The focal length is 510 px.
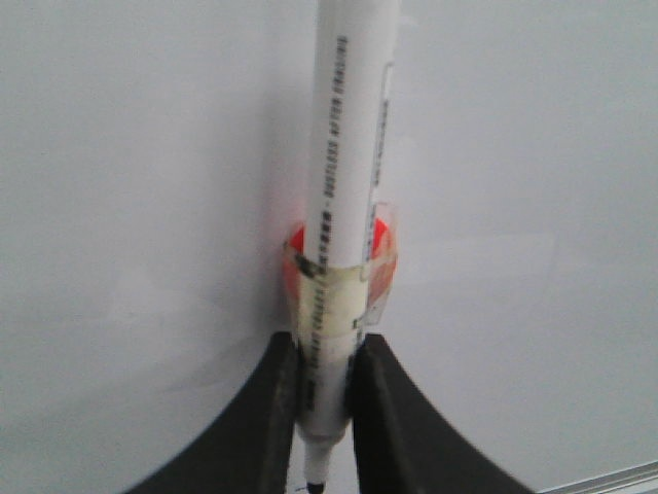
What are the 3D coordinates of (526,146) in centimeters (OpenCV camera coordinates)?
(5.4, -2.2, 14.0)

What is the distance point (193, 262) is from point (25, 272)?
3.6cm

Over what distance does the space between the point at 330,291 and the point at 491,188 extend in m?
0.065

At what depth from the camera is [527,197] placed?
0.479ft

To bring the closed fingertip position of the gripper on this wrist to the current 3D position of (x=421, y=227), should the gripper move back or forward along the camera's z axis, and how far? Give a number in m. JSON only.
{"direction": "forward", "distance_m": 0.022}

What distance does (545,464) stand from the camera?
0.189 m

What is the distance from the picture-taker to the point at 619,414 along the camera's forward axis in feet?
0.628

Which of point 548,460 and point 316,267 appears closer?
point 316,267

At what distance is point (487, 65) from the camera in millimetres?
128

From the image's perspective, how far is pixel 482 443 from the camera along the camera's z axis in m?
0.175

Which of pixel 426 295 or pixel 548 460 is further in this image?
pixel 548 460

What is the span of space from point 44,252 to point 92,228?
11 mm

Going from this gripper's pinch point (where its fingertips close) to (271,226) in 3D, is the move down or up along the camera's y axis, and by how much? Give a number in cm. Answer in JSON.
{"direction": "up", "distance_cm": 3.3}

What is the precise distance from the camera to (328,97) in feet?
0.289

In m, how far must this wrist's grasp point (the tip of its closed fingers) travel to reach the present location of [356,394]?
0.015

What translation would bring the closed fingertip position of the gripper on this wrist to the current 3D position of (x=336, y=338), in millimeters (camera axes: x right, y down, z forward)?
(2, -11, -15)

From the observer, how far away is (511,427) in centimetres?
17.8

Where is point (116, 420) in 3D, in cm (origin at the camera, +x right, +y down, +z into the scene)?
(-5.6, 5.1, 13.5)

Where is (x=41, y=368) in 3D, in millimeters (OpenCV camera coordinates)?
(-70, 35, 125)

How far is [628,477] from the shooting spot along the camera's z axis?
20.9 centimetres

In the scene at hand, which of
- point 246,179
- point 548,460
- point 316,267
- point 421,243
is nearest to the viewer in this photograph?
point 316,267

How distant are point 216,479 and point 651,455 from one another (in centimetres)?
21.1

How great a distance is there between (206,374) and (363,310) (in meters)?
0.056

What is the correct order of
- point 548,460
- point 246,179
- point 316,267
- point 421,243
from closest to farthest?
point 316,267 → point 246,179 → point 421,243 → point 548,460

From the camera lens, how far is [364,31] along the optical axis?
0.084 meters

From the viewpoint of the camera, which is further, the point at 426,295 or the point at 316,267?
the point at 426,295

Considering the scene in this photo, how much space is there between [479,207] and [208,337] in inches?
3.22
